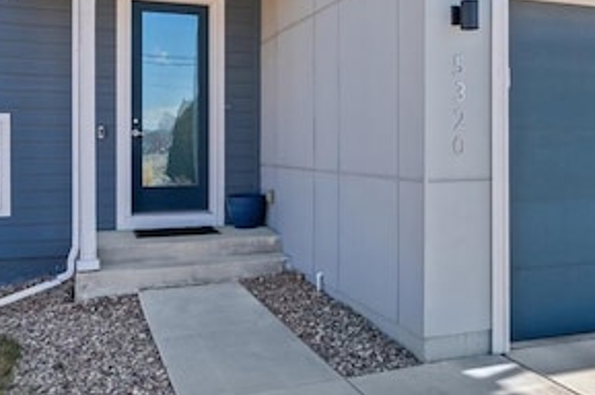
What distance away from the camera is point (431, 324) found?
429cm

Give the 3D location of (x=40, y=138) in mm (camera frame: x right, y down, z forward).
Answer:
(-2632, -627, 7018)

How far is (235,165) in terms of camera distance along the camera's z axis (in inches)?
298

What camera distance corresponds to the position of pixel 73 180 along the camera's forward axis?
23.3 feet

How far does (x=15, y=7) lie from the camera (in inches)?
268

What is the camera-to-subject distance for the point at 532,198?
4.55 metres

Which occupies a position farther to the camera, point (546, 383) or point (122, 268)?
point (122, 268)

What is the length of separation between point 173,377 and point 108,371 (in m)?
0.48

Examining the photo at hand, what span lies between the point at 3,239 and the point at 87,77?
216cm

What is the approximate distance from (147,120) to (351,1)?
301 cm

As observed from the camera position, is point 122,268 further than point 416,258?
Yes

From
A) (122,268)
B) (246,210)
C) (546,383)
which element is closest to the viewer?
(546,383)

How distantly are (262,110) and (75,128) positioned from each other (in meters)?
1.99

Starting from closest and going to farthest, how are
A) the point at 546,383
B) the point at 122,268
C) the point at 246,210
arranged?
the point at 546,383, the point at 122,268, the point at 246,210

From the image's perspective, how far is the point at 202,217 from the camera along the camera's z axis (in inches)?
297

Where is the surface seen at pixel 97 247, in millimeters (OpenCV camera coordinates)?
(-1843, 442, 6430)

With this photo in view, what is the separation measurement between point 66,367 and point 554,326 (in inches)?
129

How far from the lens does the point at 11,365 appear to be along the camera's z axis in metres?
4.67

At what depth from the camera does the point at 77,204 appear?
690 centimetres

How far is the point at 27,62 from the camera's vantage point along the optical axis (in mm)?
6913

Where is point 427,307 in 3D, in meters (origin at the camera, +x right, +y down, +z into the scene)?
(0.82, 0.68, 4.27)

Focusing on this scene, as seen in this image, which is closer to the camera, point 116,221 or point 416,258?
point 416,258

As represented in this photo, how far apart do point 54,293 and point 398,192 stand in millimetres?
3559
